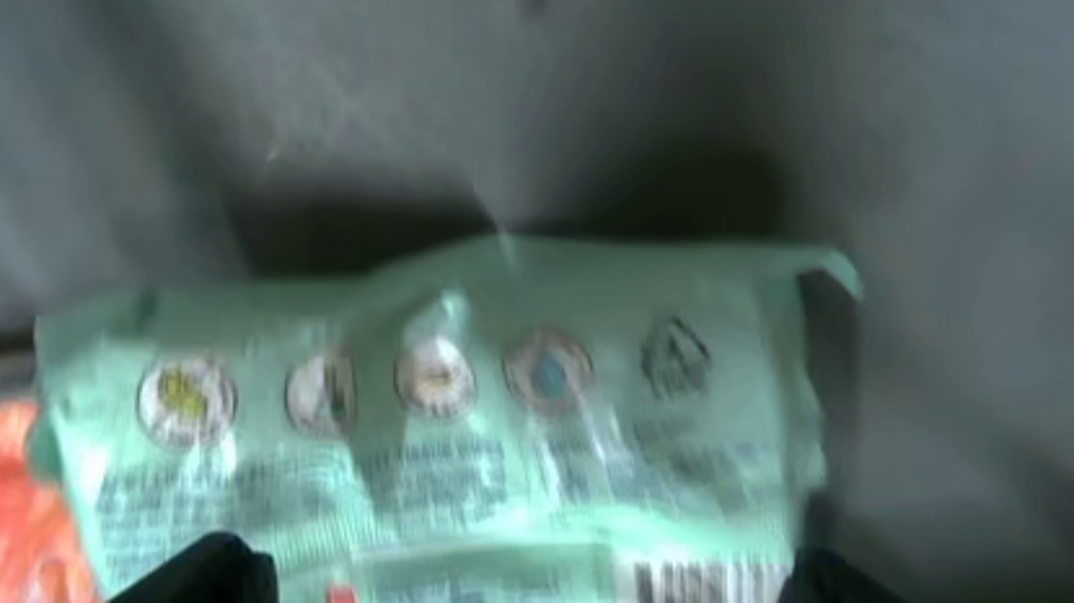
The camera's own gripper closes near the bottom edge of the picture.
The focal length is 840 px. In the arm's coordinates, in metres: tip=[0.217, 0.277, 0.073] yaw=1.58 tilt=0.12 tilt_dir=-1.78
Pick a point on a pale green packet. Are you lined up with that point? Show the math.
Pale green packet: pixel (500, 425)
Going straight down, the gripper lands at: (533, 451)
Offset right in the picture ≈ -0.004 m
Offset up in the picture ≈ 0.003 m
Picture right, in the arm's axes = (cos(yaw), sin(yaw)) = (cos(1.58), sin(1.58)) = (-0.009, 1.000)
Picture up, in the arm's axes = (-sin(yaw), cos(yaw)) = (-1.000, -0.009)
Move = offset right × picture right + offset up × picture up = -0.004 × (-0.009, 1.000) + 0.003 × (-1.000, -0.009) = (-0.003, -0.004) m
Goal = tip + move = (0.217, 0.277) + (-0.003, -0.004) = (0.214, 0.273) m
Length of the move = √((-0.003)² + (-0.004)²) = 0.005 m
Lined up (within 0.02 m)? 0.005 < 0.02, so yes
